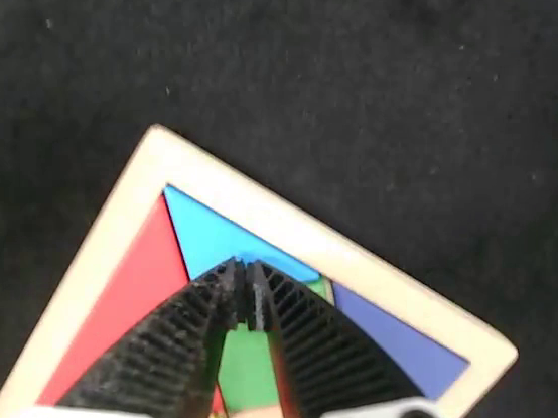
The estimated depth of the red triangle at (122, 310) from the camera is 13.2 centimeters.
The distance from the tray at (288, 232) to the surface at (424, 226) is 4.0 centimeters.
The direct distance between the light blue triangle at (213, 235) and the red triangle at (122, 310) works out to 3.5 centimeters.
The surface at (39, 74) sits 12.0 centimeters from the camera.
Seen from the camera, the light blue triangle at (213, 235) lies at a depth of 12.9 centimeters.
